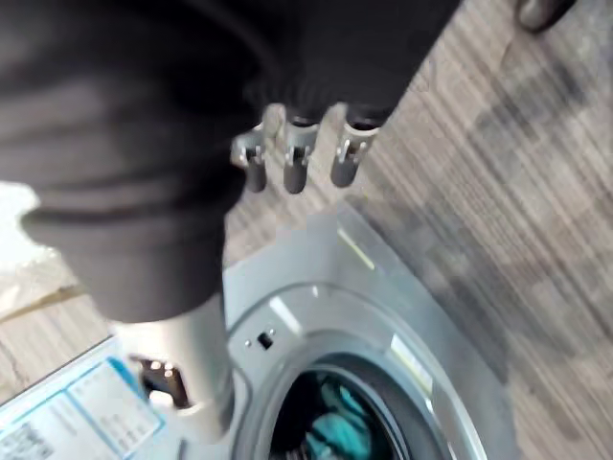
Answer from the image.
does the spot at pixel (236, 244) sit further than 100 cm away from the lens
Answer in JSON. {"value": false}
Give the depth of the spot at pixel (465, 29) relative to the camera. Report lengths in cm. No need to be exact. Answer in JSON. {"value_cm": 43}
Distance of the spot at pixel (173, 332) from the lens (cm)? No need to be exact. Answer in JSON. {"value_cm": 6}
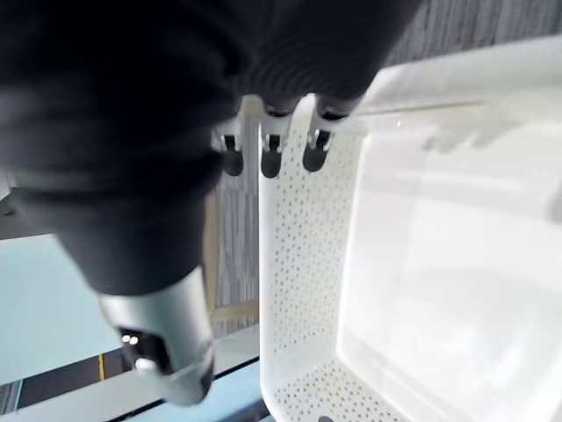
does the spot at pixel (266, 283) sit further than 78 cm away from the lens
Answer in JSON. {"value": false}
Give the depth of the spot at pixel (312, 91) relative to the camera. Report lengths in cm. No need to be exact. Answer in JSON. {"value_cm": 9}
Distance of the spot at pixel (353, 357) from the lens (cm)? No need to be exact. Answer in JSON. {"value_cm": 36}
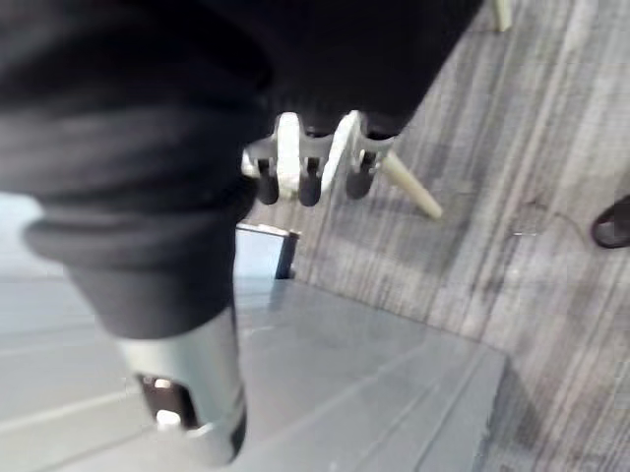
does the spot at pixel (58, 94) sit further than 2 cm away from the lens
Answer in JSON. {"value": true}
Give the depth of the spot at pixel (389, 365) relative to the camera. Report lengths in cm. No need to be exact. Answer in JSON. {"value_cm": 39}
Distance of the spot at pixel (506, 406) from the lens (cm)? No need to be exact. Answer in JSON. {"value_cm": 51}
